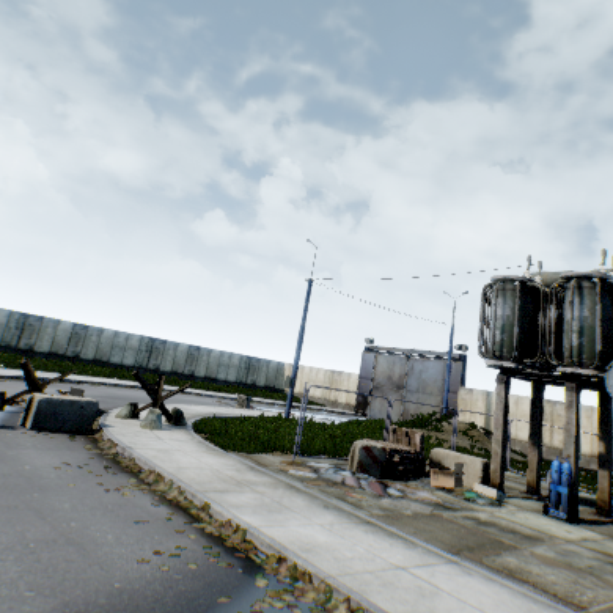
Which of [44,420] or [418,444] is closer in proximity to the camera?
[44,420]

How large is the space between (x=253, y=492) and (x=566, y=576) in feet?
18.6

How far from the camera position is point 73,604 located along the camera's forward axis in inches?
224

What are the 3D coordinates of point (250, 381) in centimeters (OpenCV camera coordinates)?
(-586, 755, 5554)

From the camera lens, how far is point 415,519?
36.3ft

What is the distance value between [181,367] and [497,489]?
39885mm

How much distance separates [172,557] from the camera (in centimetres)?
737

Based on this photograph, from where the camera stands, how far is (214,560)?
7.50 m

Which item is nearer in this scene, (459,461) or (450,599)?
(450,599)

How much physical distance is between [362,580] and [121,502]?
4493 mm

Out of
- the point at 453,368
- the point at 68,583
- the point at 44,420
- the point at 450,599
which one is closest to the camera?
the point at 68,583

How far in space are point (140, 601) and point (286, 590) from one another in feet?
6.05

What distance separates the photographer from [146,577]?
661 cm

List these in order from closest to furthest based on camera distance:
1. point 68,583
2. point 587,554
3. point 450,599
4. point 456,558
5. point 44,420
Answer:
point 68,583 < point 450,599 < point 456,558 < point 587,554 < point 44,420

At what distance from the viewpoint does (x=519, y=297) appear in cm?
1595

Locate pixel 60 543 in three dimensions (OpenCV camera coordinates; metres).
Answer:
(-3.18, 2.99, 7.16)

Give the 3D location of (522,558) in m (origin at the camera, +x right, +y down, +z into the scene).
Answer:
(3.81, 4.33, 9.56)

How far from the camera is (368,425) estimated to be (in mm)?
26678

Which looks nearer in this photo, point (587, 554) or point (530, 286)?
point (587, 554)

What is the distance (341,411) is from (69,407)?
3394 centimetres

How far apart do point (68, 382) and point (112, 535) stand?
78.5 feet

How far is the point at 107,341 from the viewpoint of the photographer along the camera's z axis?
152 feet

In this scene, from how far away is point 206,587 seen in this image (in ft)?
21.8
